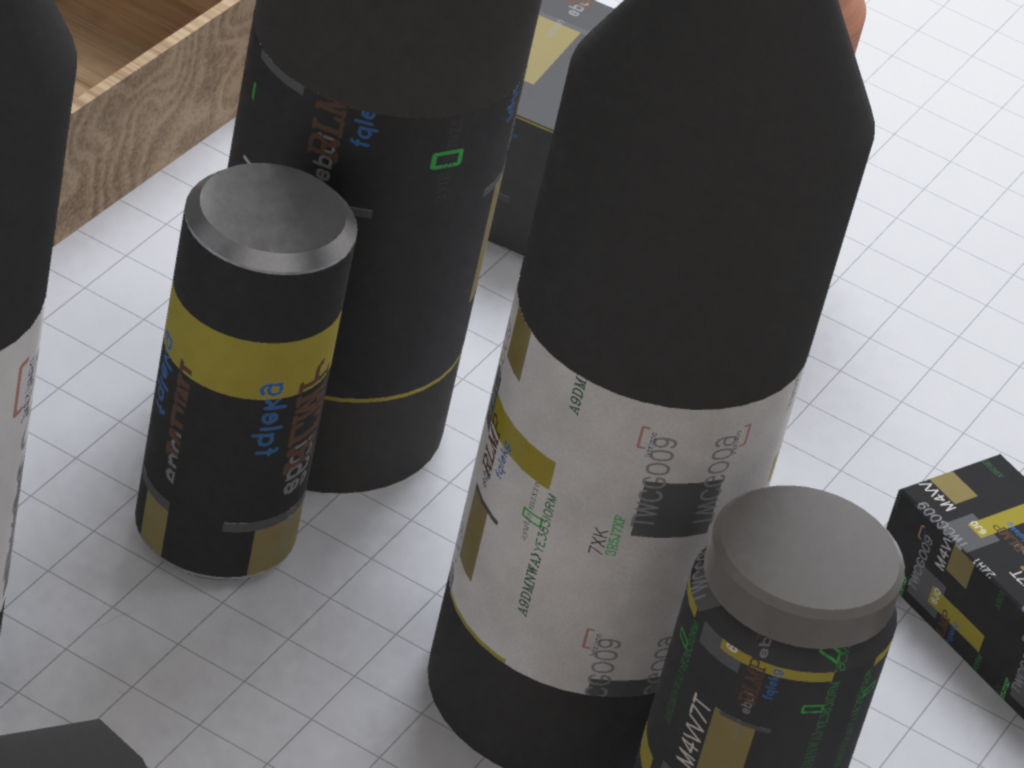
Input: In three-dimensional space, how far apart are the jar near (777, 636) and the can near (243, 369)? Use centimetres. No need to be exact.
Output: I'd say 20 centimetres.
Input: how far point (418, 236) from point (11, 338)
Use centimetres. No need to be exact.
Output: Close to 19 centimetres.
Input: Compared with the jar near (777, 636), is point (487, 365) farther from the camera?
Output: yes
